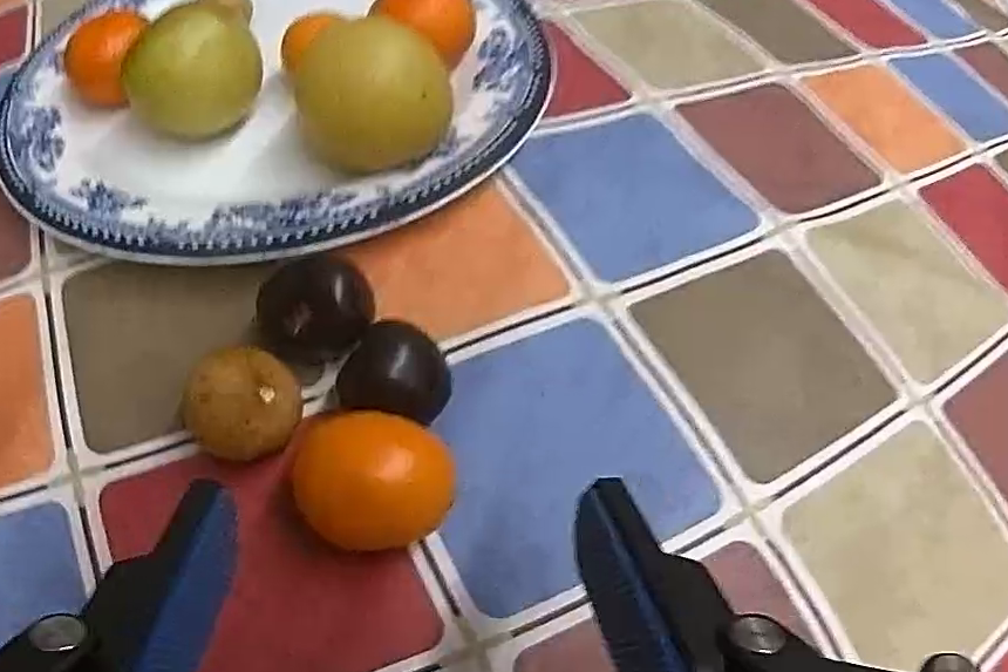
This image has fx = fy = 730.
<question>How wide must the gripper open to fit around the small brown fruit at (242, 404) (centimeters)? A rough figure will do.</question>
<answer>approx. 3 centimeters</answer>
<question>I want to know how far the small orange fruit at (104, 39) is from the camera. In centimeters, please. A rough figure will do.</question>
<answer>approx. 24 centimeters</answer>
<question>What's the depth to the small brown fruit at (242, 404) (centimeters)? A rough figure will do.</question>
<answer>approx. 16 centimeters</answer>
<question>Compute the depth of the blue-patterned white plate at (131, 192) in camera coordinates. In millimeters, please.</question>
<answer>approx. 223 millimeters</answer>
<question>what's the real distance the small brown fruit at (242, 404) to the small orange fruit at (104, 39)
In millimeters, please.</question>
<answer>approx. 164 millimeters</answer>
